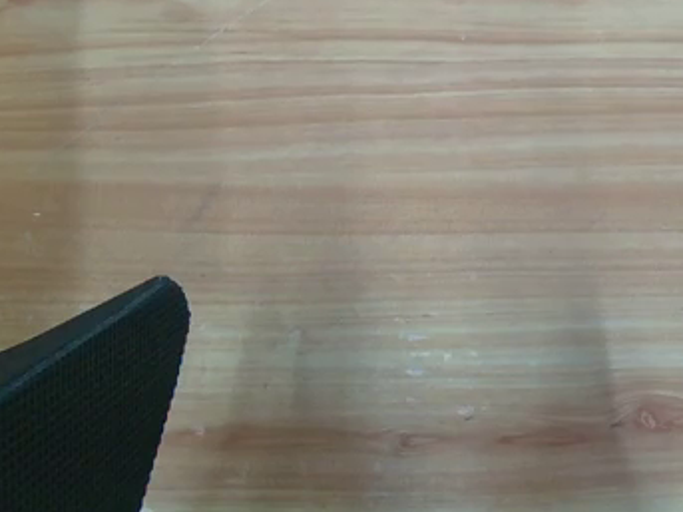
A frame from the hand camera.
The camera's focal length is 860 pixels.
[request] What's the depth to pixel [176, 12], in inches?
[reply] I'd estimate 8.5 inches.
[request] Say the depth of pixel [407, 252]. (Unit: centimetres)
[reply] 19.7 centimetres, roughly.
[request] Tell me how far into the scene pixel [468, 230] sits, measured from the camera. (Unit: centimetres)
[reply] 19.9 centimetres, roughly.
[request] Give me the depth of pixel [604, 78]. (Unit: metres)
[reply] Estimated at 0.213 metres.
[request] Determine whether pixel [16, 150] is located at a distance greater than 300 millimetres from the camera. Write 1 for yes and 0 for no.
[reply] 0
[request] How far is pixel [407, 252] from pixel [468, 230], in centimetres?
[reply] That's roughly 1.6 centimetres.
